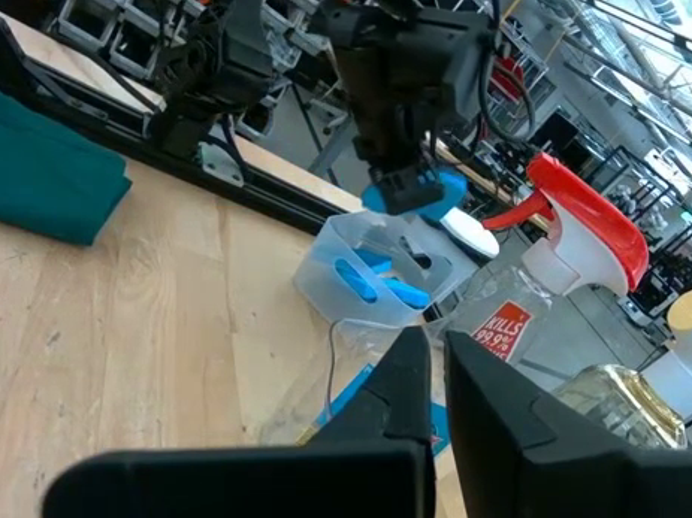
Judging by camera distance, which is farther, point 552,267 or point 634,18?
point 634,18

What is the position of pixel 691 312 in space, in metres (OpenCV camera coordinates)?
(0.179, 0.028, 0.231)

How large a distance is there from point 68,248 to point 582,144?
549.6 centimetres

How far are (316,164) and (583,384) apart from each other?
8.276 ft

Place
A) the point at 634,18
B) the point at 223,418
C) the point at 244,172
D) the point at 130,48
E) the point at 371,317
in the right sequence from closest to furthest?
the point at 223,418 → the point at 371,317 → the point at 244,172 → the point at 130,48 → the point at 634,18

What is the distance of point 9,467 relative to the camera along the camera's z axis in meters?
0.255

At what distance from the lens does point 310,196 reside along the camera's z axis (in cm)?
67.5

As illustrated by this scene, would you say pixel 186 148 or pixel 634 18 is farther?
pixel 634 18

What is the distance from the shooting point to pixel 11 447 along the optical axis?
261 mm

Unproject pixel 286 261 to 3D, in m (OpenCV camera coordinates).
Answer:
(-0.066, 0.004, 0.554)

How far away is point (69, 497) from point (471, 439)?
0.191ft

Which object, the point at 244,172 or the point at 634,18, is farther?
the point at 634,18

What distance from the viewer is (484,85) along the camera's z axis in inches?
14.61

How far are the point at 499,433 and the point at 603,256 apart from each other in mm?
225

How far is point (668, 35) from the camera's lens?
14.921 feet

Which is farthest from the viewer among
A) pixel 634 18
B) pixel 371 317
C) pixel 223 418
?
pixel 634 18

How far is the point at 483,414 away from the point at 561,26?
598.5 cm

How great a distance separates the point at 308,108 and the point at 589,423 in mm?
3852

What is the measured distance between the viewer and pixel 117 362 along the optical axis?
1.095 feet

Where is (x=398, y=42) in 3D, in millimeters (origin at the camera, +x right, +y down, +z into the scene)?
(40, -162, 358)

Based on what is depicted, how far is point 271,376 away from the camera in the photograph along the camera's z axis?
1.336ft

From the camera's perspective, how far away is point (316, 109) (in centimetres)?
370.8

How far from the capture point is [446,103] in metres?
0.359
